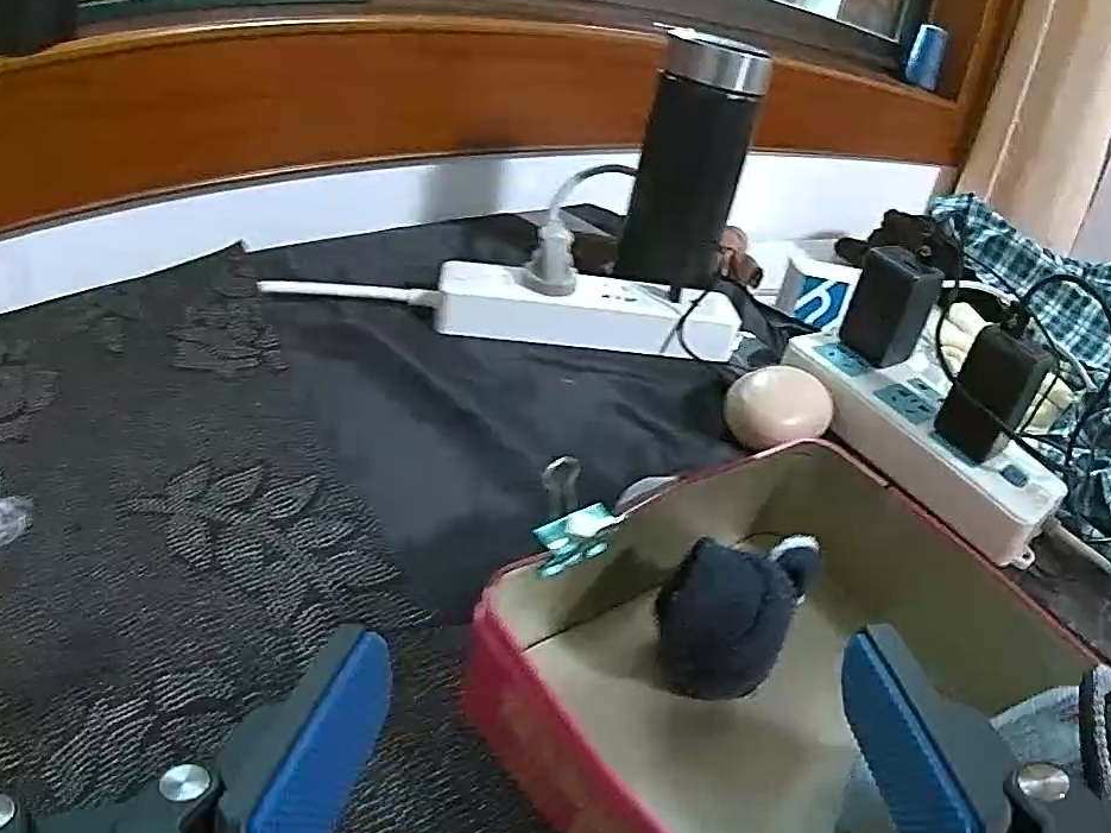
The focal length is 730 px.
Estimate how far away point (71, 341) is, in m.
0.325
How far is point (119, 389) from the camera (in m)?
0.311
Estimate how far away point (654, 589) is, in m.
0.294
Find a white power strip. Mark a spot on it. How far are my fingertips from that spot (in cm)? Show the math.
Where the fingertips would meet: at (612, 627), depth ≈ 13.1 cm
White power strip: at (481, 296), depth ≈ 41.8 cm
Forward = object depth - fingertip depth = 41.8 - 13.1 = 28.7 cm
Right of the fingertips ≈ -7.7 cm
Down from the fingertips ≈ -11.7 cm
Distance = √(forward² + right² + down²) = √(28.7² + (-7.7)² + (-11.7)²) = 31.9 cm
